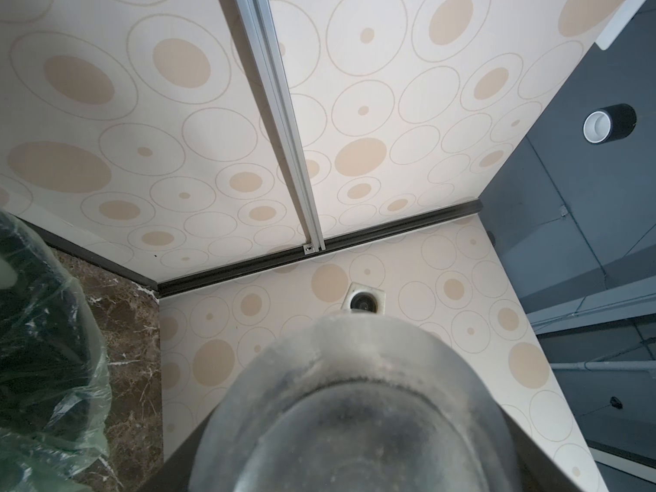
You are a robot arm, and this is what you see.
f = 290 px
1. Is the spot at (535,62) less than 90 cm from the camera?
Yes
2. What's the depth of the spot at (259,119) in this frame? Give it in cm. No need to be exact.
~45 cm
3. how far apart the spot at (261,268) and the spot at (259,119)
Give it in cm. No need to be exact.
~47 cm
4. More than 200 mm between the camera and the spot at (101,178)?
Yes
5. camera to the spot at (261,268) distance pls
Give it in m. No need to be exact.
~0.85 m
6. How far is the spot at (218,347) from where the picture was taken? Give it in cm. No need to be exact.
~79 cm
